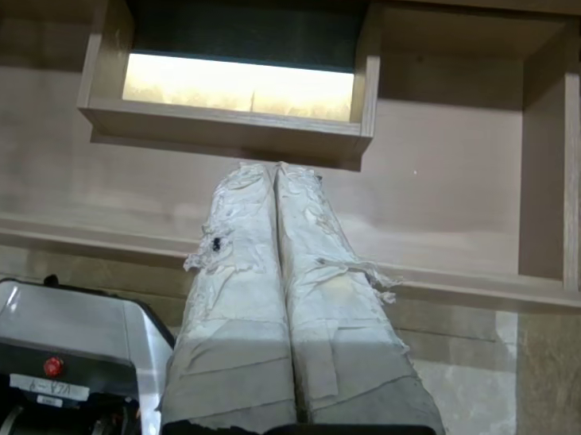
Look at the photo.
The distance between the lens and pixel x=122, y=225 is seventy-six centimetres.
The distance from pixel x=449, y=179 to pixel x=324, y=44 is twenty-nine centimetres.
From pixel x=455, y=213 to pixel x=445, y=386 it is thirty-six centimetres.
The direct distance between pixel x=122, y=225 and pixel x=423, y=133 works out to forty-eight centimetres.
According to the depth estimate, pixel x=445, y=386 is ninety-seven centimetres from the camera.
